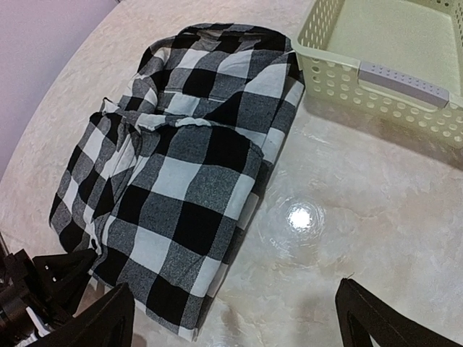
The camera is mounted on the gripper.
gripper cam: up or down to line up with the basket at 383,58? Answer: Head up to aim at the basket at 383,58.
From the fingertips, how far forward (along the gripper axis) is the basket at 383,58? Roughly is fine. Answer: 22 centimeters more.
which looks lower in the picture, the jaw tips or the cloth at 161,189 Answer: The jaw tips are lower in the picture.
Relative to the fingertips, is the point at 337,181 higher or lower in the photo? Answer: The point at 337,181 is higher in the photo.
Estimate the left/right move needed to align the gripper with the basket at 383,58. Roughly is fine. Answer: That's 19 centimeters right.
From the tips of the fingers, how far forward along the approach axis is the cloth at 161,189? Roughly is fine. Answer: 14 centimeters ahead.
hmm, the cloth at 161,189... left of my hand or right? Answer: Left for the cloth at 161,189.
